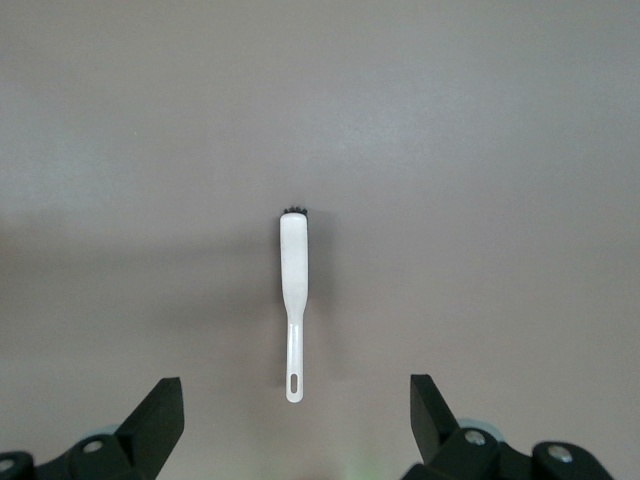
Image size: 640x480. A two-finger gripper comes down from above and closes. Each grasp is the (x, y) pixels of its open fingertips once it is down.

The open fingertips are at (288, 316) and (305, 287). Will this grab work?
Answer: No

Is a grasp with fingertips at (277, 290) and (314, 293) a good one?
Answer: Yes

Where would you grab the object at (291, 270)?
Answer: [[279, 301], [314, 301]]

